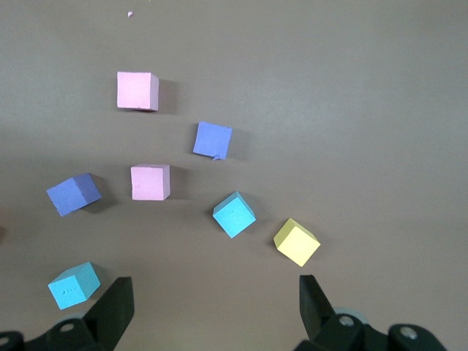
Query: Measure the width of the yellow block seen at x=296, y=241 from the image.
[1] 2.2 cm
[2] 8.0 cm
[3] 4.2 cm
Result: [2]
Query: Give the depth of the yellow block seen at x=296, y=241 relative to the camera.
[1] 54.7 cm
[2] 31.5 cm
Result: [1]
